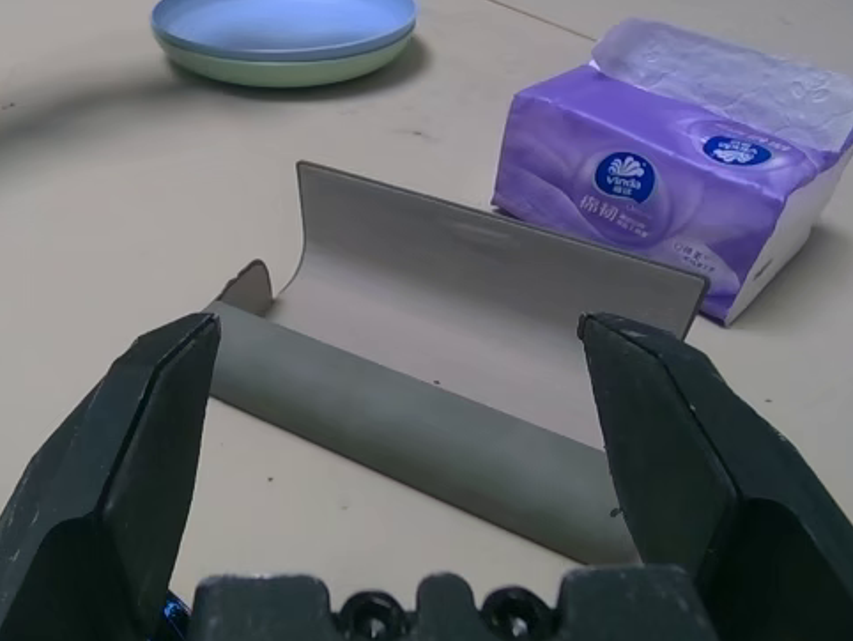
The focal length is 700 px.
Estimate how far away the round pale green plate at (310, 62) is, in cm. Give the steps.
Actual size ~ 14.6 cm
Edges: (178, 64), (392, 61)
Size in pixels = sqrt((392 - 178)**2 + (64 - 61)**2) = 214 px
Distance from the camera = focal length * actual size / size in pixels = 700 * 14.6 / 214 = 47.8 cm
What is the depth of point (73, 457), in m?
0.08
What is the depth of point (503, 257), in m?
0.26
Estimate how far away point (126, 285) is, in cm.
29.5
